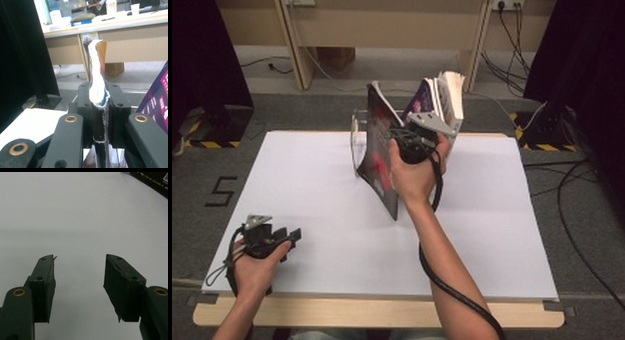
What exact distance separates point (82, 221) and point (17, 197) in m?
0.079

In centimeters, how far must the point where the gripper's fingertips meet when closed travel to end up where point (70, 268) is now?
2.6

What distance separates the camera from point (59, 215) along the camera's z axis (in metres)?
0.169

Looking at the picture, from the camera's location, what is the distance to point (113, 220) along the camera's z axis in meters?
0.193

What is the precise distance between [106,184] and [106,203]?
47mm

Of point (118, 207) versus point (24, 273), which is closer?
point (24, 273)

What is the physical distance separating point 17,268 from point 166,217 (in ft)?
0.711

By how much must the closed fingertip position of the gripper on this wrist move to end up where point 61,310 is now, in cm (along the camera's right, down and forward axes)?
(-1.5, 3.5, 0.3)

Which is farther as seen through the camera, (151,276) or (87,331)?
(151,276)

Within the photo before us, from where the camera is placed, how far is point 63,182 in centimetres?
20.6

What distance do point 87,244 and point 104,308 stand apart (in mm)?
65

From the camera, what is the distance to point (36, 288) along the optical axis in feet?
0.228

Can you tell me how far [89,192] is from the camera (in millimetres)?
210

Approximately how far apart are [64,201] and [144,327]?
158 millimetres

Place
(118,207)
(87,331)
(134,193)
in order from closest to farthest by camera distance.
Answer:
1. (87,331)
2. (118,207)
3. (134,193)

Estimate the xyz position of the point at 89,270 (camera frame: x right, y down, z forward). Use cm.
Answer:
(0.5, 1.3, 14.4)

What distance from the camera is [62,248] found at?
0.482ft

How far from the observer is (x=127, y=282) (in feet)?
0.245

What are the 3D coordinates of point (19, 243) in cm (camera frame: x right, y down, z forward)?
(-6.1, -1.2, 13.7)

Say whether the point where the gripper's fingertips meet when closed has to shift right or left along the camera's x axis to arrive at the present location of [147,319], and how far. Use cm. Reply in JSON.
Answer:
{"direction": "right", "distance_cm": 3.1}

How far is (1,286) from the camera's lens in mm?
113

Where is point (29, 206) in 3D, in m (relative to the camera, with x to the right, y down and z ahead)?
(-0.061, -0.055, 0.164)

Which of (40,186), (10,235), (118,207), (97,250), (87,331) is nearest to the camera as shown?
(87,331)

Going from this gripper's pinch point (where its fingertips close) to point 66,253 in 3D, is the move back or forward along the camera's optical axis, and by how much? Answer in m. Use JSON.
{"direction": "forward", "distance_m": 0.031}

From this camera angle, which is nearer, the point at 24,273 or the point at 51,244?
the point at 24,273

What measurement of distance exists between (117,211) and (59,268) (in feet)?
0.387

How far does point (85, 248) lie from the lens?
0.511 feet
